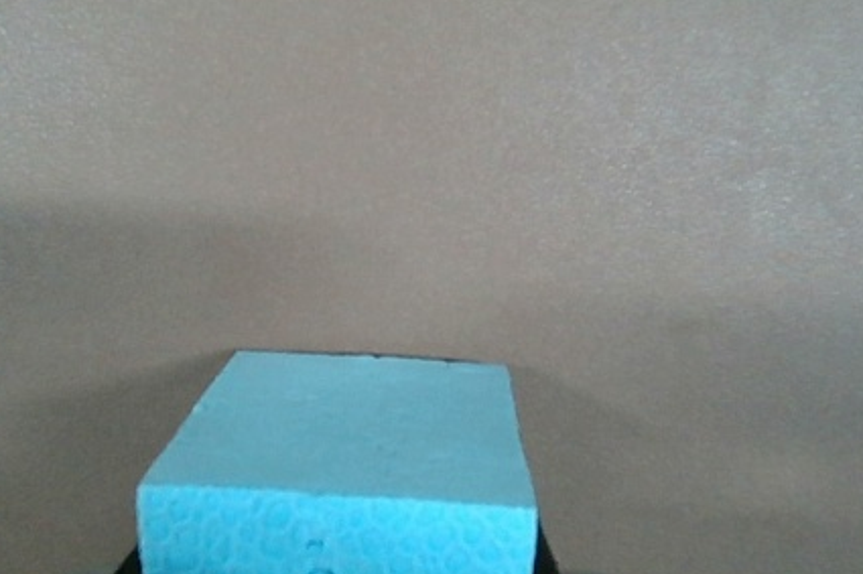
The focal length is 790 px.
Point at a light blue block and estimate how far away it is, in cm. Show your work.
Location: (340, 504)
Edges: (141, 542), (535, 542)
Apparent span = 535 − 141 = 394 px
True span ≈ 5.8 cm
Distance = focal length × true span / apparent span = 790 × 5.8 / 394 = 11.6 cm
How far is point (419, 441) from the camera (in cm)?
13.1
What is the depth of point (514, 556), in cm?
11.2
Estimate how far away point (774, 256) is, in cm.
17.8
